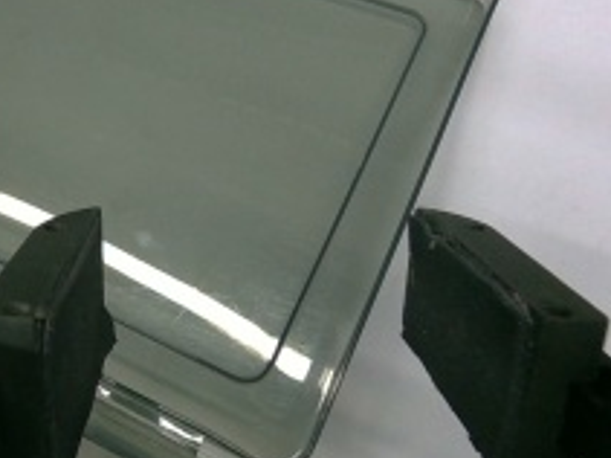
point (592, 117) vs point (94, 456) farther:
Point (592, 117)
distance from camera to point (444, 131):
16.5 cm
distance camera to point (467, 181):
16.1 cm
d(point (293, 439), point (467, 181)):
7.4 cm
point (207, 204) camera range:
15.9 cm
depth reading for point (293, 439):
14.4 cm
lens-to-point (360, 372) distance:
14.9 cm
